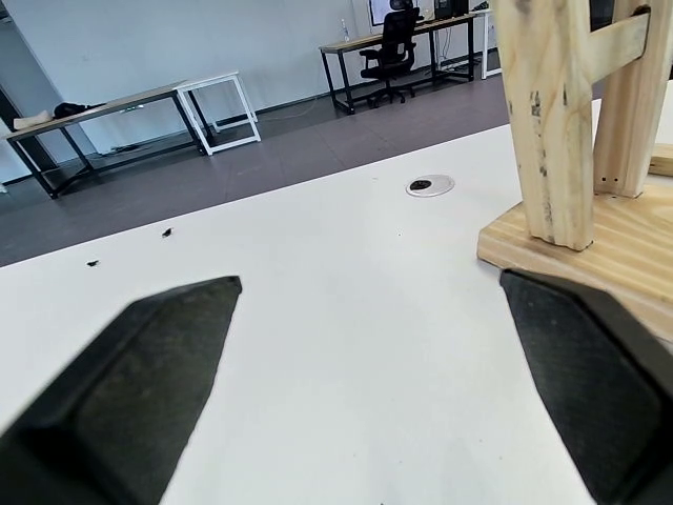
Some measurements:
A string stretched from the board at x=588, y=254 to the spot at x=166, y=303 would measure 262 millimeters.
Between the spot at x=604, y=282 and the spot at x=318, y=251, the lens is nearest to the spot at x=604, y=282.
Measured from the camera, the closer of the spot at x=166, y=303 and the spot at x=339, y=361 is the spot at x=166, y=303.
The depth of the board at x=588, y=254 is 224 millimeters.
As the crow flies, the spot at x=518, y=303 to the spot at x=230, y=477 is 184 millimeters.
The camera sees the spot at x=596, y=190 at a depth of 280 millimeters.
